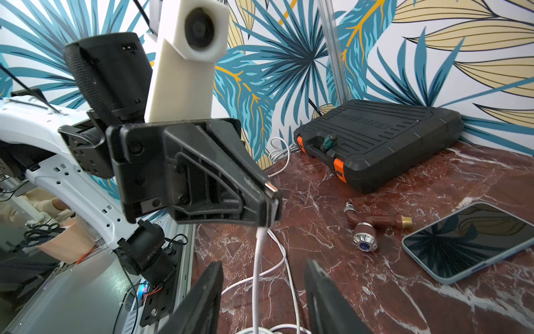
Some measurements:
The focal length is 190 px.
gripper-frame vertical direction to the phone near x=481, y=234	down
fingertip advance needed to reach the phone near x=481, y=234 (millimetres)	143
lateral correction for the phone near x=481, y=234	right
